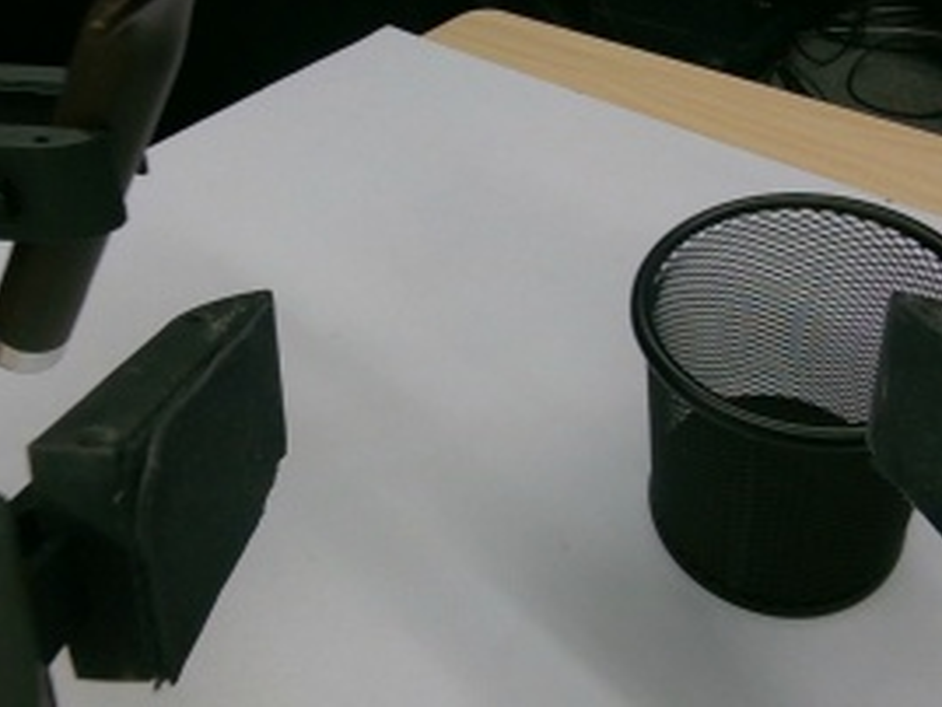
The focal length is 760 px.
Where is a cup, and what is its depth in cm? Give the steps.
Pixel: (772, 278)
Edges: (700, 581), (855, 202)
Span in the image = √((855 - 700)² + (581 - 202)²) = 409 px
True span ≈ 12.5 cm
Distance = focal length · true span / span in the image = 760 · 12.5 / 409 = 23.2 cm
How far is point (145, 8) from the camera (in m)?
0.141
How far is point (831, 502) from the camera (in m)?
0.189
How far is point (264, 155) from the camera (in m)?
0.476
